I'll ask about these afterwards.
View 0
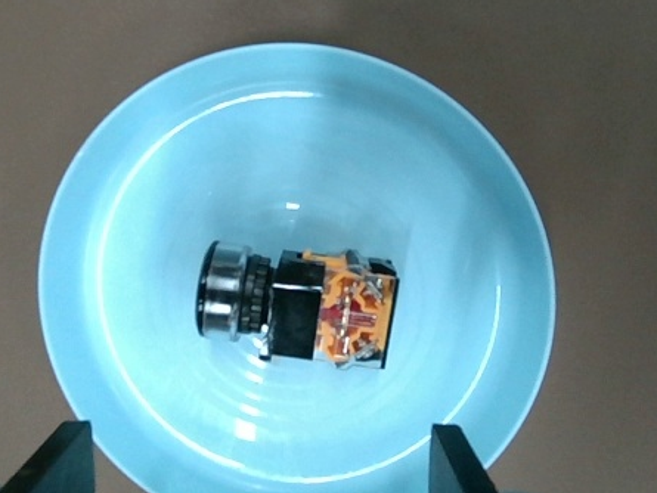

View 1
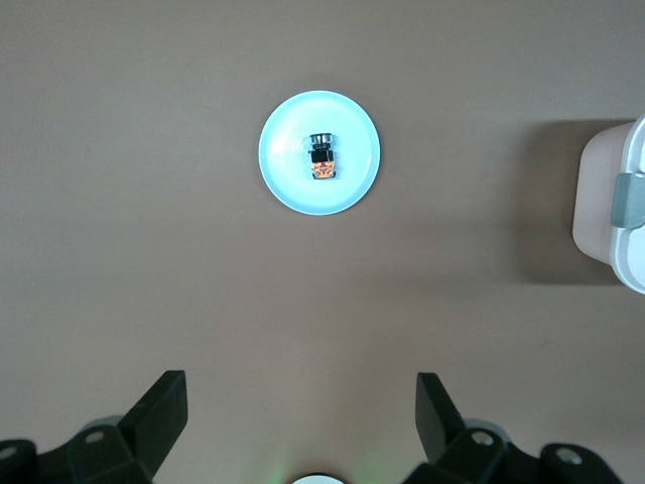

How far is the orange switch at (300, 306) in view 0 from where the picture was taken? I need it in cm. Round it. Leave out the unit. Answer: 19
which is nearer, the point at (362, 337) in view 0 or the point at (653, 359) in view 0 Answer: point at (362, 337) in view 0
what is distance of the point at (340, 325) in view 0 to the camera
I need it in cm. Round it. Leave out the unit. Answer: 19
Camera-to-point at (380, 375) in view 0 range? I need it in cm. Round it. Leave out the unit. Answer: 22
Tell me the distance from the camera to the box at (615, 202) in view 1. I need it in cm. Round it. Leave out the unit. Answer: 47
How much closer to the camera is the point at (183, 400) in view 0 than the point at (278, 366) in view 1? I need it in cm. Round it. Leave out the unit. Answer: 45
